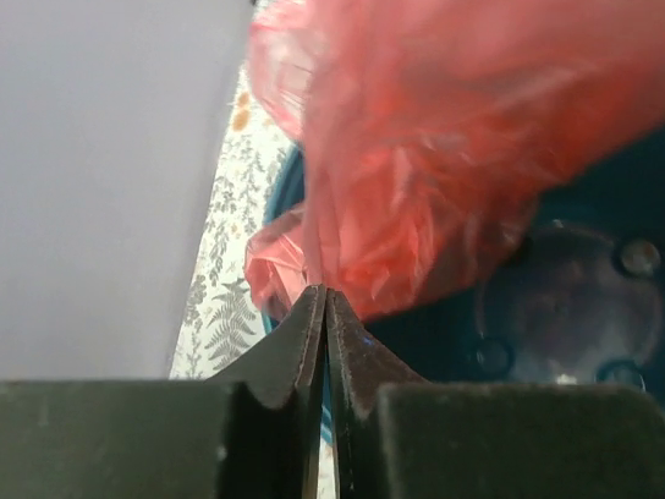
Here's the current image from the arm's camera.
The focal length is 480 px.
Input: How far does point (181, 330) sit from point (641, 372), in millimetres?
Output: about 601 mm
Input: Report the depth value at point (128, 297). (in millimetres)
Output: about 697 mm
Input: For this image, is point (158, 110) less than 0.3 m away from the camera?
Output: no
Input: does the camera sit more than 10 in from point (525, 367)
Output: yes
